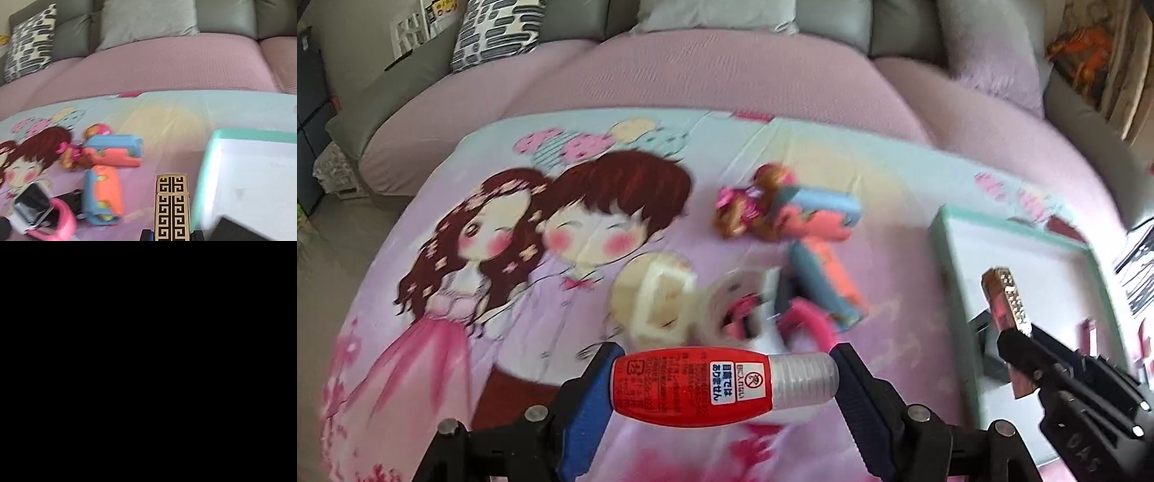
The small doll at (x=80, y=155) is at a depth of 27.7 cm.
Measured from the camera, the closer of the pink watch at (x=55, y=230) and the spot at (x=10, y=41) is the pink watch at (x=55, y=230).
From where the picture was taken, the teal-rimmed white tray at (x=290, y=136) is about 20.3 cm away.
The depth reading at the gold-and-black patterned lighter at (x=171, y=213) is 11.4 cm.
